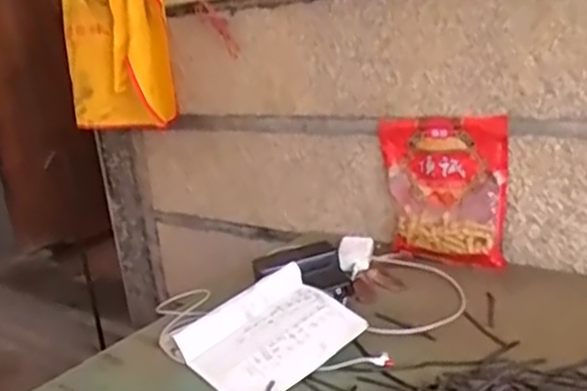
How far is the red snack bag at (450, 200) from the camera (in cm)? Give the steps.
Edges: (443, 117), (443, 260)
Real size ≈ 22.7 cm
Size in the image = 260 - 117 = 143 px
Focal length ≈ 680 px
Distance from the camera = focal length * real size / size in the image = 680 * 22.7 / 143 = 107.9 cm
